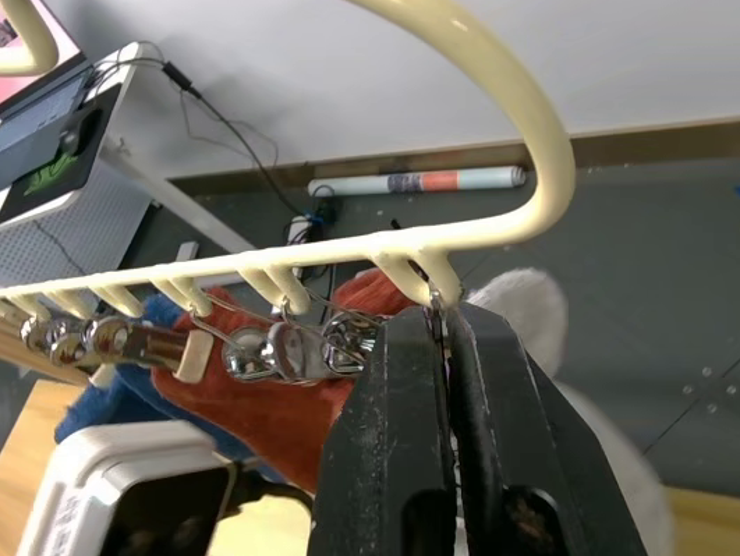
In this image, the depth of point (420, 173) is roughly 1321 millimeters.
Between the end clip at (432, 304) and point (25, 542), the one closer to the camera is the end clip at (432, 304).
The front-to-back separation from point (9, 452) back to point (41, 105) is 524 millimeters.
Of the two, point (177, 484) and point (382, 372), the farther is point (177, 484).
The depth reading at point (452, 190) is 1301 millimeters.
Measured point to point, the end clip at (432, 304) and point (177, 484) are 117 millimeters apart.
